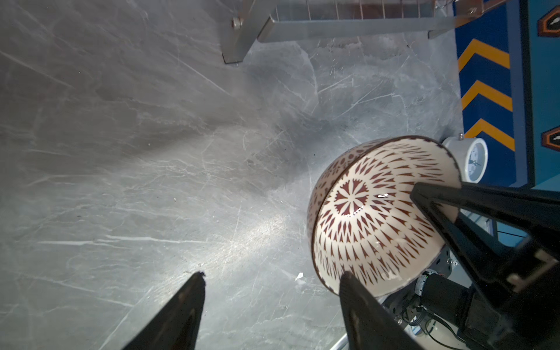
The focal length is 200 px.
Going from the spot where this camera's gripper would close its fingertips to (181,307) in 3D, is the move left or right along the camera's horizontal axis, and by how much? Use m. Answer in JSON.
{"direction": "left", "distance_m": 0.034}

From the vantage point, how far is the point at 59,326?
0.517 feet

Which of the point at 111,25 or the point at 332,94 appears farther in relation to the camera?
the point at 332,94

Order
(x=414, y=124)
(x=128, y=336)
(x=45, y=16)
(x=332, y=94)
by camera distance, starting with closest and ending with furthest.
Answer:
(x=45, y=16)
(x=128, y=336)
(x=332, y=94)
(x=414, y=124)

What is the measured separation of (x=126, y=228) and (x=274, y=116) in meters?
0.18

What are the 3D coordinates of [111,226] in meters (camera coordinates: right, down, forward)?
(-0.140, 0.044, 0.168)

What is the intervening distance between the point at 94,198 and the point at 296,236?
0.21 m

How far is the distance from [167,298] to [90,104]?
0.18m

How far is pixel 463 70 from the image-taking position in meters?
0.46

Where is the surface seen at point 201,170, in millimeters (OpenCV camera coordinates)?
(-72, -1, 198)

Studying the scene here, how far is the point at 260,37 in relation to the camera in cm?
16.8

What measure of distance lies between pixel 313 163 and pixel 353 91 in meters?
0.12

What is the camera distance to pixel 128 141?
0.559 feet

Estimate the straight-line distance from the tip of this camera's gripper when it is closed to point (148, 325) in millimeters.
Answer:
52

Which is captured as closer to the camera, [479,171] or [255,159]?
[255,159]

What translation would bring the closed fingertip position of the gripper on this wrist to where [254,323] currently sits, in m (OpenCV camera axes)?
(-0.023, 0.118, 0.138)

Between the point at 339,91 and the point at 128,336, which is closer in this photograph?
the point at 128,336

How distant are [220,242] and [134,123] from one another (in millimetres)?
134

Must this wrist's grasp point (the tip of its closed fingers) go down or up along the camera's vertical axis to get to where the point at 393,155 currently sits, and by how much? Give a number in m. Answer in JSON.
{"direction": "up", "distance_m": 0.062}

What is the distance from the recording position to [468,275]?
5.01 inches

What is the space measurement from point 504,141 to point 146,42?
2.256ft

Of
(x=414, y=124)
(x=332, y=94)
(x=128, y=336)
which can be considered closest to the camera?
(x=128, y=336)

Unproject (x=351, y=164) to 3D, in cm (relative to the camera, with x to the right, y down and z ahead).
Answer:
(4.3, -0.4, 10.8)

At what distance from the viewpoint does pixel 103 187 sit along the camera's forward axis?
0.541ft

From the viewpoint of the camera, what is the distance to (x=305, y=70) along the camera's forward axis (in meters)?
0.24

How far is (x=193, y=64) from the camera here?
18.9 centimetres

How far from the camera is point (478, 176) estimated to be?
1.212 feet
